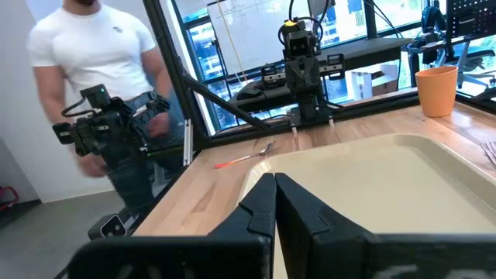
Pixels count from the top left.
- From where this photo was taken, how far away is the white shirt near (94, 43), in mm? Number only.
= 832
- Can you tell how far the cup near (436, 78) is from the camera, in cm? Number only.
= 54.2
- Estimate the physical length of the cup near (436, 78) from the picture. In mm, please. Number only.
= 112
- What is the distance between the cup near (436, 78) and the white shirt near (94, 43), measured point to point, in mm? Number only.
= 991
